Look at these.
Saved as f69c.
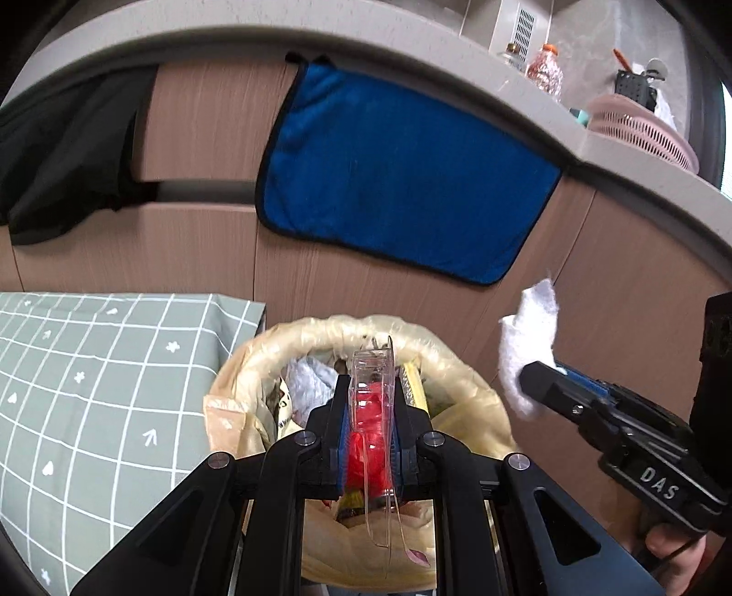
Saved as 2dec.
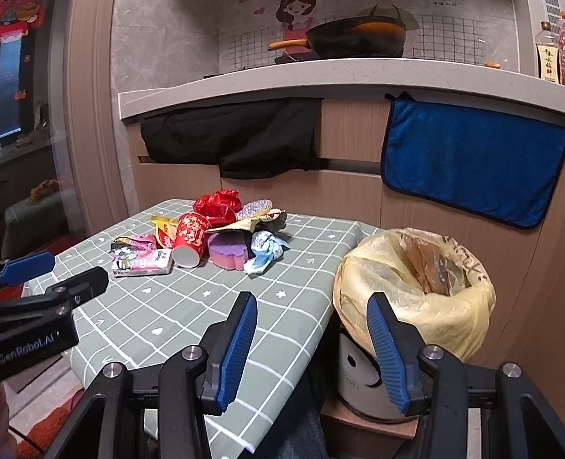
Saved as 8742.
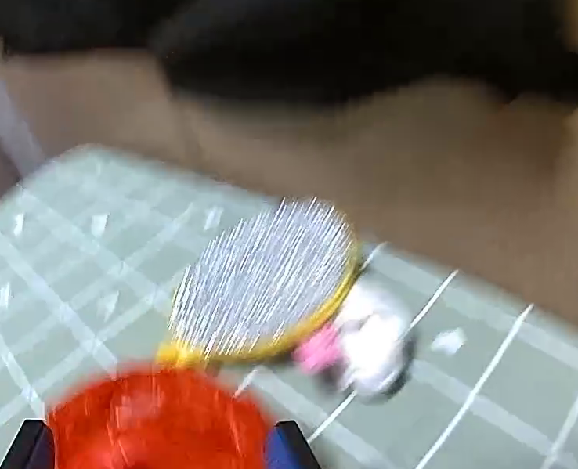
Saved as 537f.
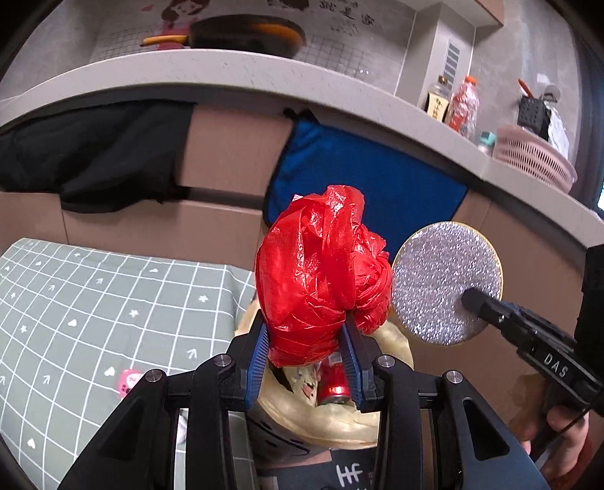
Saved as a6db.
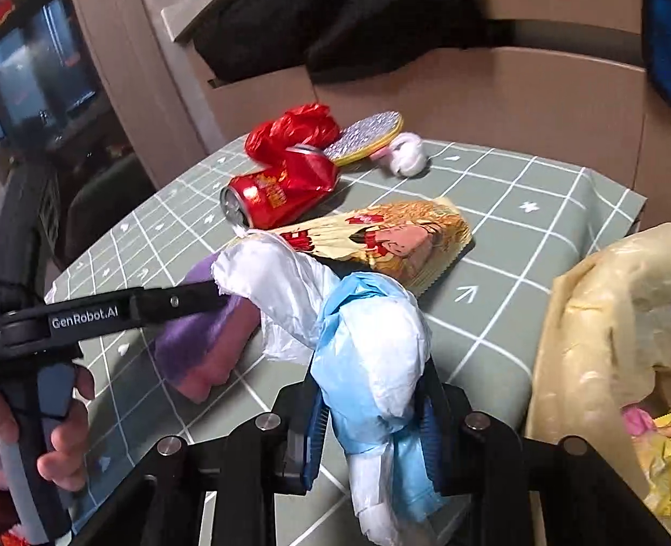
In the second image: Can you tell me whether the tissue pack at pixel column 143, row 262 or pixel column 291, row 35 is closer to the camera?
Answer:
tissue pack at pixel column 143, row 262
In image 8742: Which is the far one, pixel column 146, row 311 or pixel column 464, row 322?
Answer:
pixel column 146, row 311
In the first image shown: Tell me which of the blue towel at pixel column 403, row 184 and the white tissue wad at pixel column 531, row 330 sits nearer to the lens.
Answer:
white tissue wad
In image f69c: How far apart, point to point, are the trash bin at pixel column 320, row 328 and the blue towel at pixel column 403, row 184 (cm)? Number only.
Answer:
17.4
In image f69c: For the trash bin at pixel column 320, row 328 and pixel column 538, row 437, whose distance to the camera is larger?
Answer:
pixel column 538, row 437
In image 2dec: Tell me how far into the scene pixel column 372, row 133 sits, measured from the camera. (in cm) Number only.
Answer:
51.5
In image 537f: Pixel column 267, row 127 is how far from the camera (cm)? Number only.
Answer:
30.5
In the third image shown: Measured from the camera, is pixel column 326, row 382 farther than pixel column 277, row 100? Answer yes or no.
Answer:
No.
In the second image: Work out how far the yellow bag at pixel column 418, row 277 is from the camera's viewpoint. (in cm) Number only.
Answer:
42.0
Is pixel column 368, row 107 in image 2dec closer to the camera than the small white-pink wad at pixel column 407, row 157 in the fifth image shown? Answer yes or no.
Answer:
No.
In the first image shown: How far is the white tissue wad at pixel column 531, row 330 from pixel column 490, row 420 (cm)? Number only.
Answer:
12.5
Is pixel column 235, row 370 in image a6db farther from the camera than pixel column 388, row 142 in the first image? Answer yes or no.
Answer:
No.
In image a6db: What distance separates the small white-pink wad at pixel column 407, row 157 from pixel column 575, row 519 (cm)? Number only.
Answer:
28.9
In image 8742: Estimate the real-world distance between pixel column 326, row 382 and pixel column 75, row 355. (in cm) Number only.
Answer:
15.1
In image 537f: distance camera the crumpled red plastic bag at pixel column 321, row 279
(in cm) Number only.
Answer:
9.6
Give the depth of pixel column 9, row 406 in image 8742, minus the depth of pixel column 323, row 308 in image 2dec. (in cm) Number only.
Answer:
-13.0
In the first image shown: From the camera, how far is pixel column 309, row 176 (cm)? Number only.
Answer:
24.9
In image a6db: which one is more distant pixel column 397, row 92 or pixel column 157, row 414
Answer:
pixel column 397, row 92
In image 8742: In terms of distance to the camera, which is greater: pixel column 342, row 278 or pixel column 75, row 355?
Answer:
pixel column 75, row 355
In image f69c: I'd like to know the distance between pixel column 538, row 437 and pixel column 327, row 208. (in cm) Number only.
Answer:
44.3
